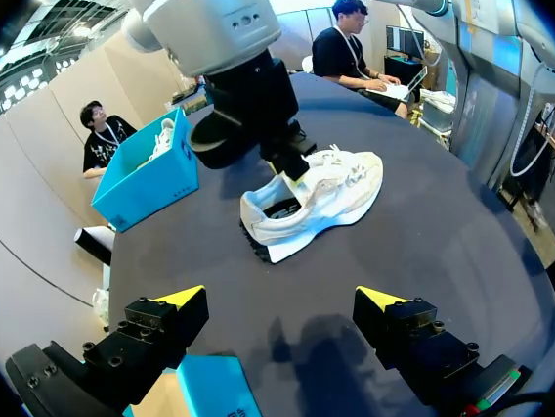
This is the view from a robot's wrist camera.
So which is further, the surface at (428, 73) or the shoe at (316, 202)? The surface at (428, 73) is more distant.
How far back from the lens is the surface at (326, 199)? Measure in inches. 12 in, roughly.
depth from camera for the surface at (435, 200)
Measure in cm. 33 cm.
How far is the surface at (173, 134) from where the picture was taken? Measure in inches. Depth: 18 in.
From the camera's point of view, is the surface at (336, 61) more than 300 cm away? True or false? False.
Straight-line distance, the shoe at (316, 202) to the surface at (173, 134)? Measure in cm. 41 cm
